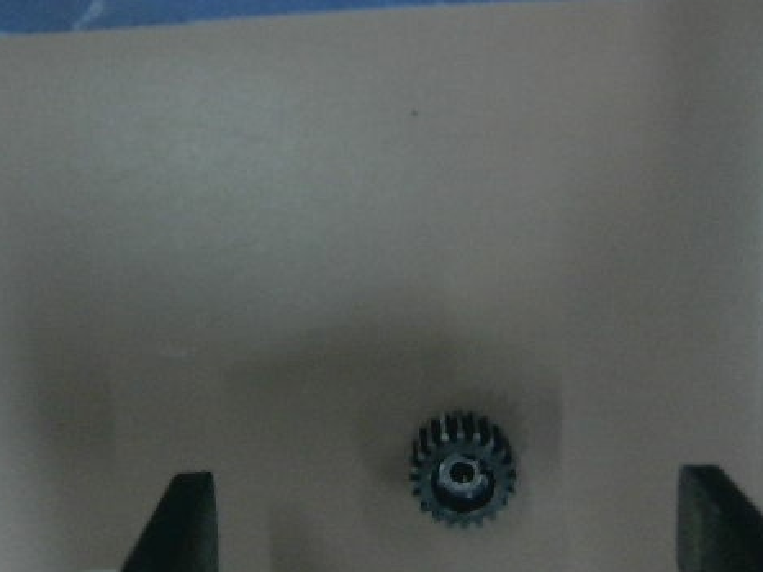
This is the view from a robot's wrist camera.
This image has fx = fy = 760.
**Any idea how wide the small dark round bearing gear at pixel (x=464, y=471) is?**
Roughly 0.8 inches.

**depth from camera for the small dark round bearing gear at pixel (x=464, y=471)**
Roughly 6.3 inches from the viewpoint.

